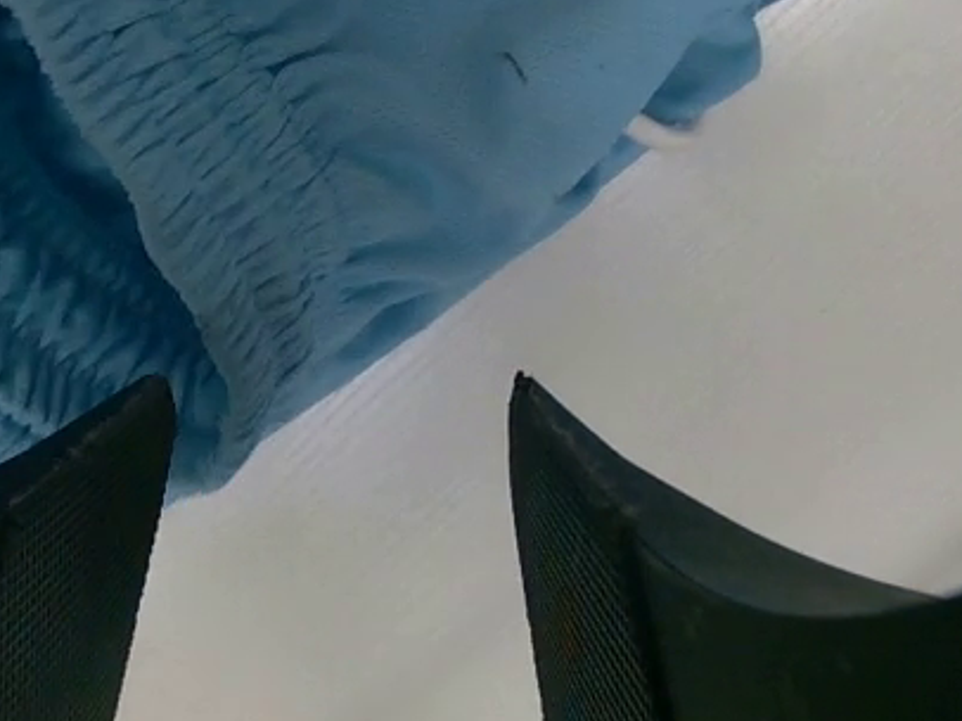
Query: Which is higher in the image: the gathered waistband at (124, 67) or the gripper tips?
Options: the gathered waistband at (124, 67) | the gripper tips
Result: the gathered waistband at (124, 67)
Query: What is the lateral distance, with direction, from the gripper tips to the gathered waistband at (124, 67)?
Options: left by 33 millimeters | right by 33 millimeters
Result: left by 33 millimeters
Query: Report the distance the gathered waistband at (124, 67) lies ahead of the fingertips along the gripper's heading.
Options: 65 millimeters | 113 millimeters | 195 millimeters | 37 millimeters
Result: 37 millimeters
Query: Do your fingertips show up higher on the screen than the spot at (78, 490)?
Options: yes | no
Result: yes
